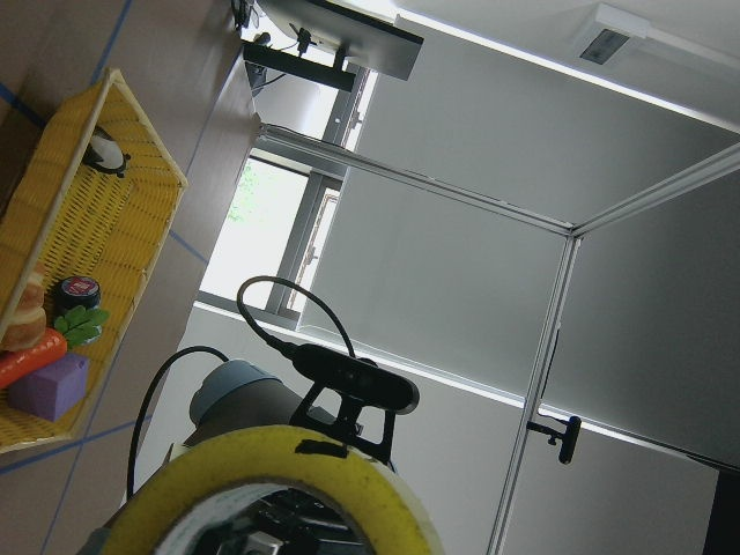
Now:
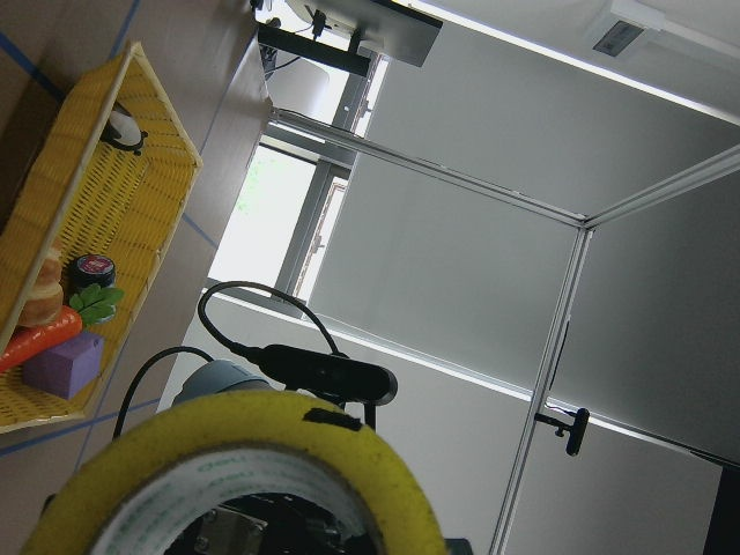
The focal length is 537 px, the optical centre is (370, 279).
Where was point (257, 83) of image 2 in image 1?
[244, 100]
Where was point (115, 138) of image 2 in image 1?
[97, 161]
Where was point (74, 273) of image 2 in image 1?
[59, 295]
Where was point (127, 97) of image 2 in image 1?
[109, 121]
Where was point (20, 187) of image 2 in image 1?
[1, 214]
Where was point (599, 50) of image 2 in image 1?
[586, 58]
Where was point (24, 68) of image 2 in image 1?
[4, 98]
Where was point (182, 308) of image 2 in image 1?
[172, 324]
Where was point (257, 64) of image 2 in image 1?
[243, 81]
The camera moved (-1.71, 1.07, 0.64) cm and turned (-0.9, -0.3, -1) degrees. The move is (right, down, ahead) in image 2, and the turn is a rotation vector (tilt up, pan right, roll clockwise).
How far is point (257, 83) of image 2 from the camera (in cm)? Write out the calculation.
Match in image 1: (244, 100)
Lens distortion: small
Corrected for the turn = (244, 100) rotated by (0.9, 0.3, 1) degrees = (250, 89)
Disparity in x = 250 - 257 = -7 px, too small to triangulate
Depth ≈ 120.3 cm
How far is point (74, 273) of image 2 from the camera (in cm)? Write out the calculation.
Match in image 1: (59, 295)
Lens distortion: small
Corrected for the turn = (59, 295) rotated by (0.9, 0.3, 1) degrees = (63, 281)
Disparity in x = 63 - 74 = -11 px
Pixels from centre = 63 - 370 = -307 px
Depth = (focal length × move right - pixels from centre × move ahead) / disparity = (537 × (-1.71) - (-307) × 0.64) / (-11) = (-918.27 - (-196.48)) / (-11) = -721.79 / (-11) = 65.6 cm
